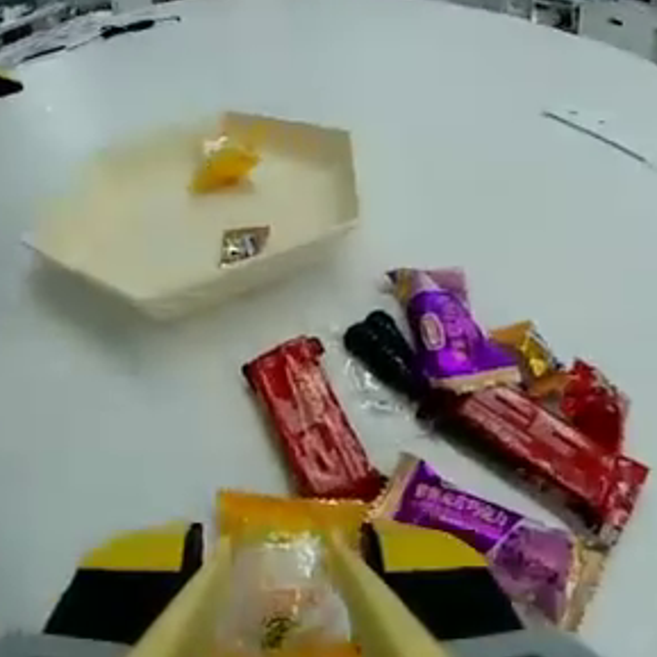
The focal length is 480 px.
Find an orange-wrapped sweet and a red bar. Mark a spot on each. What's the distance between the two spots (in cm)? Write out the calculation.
Orange-wrapped sweet: at (226, 164), depth: about 31.6 cm
Red bar: at (301, 414), depth: about 18.1 cm
Offset across the image: about 14.9 cm
Depth offset = 31.6 - 18.1 = 13.5 cm
Total distance = sqrt(offset across the image^2 + depth offset^2) = sqrt(14.9^2 + 13.5^2) = 20.1 cm
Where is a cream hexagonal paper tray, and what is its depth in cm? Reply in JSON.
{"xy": [121, 248], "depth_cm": 28.7}
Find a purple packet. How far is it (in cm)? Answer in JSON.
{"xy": [446, 330], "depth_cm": 19.4}
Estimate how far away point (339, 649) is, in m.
0.11
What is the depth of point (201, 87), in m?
0.53
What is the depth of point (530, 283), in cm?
24.0
